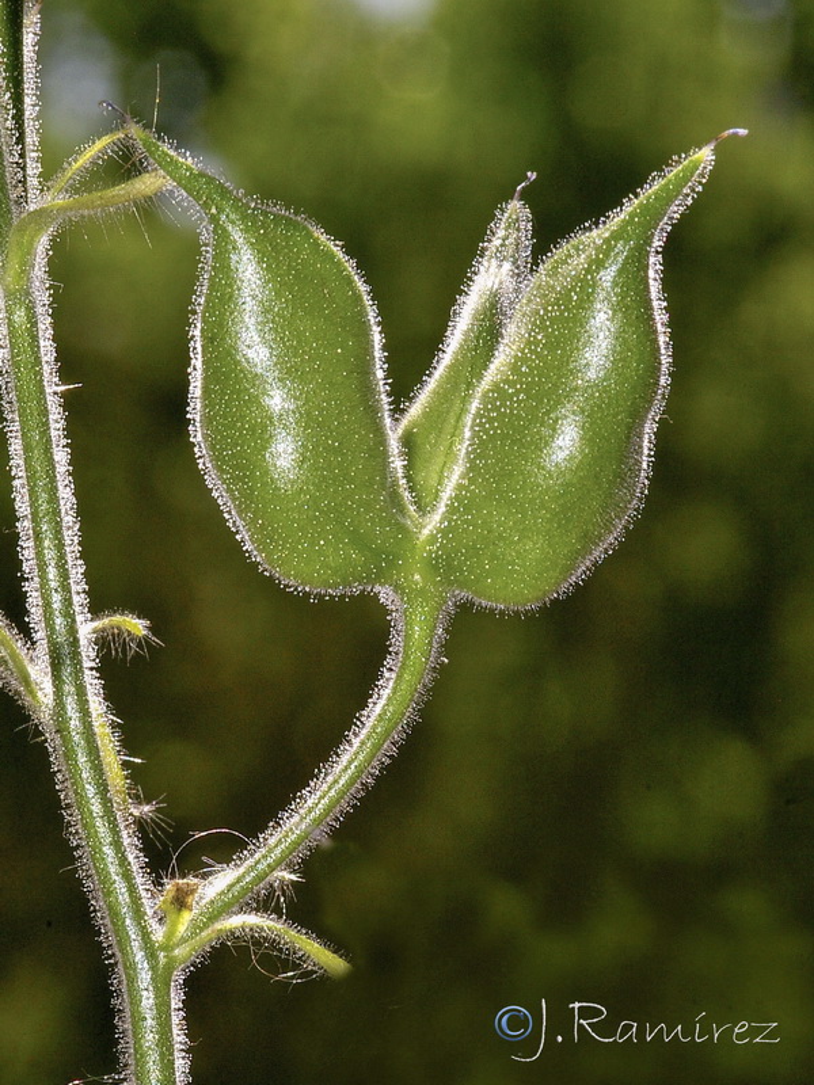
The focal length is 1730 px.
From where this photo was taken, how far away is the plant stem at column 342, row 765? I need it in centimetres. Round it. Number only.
6

